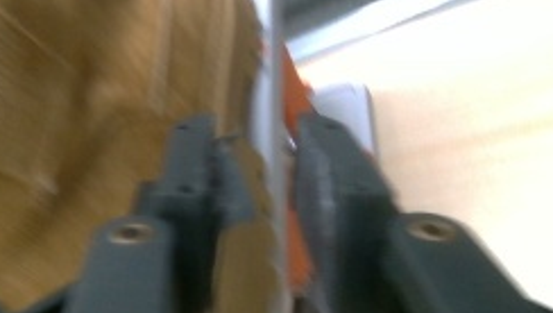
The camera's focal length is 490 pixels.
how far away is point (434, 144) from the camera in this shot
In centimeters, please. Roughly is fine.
38 cm
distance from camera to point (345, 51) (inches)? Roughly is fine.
18 in
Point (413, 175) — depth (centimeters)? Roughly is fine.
38 cm
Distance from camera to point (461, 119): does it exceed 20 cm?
yes
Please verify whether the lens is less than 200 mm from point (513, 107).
no
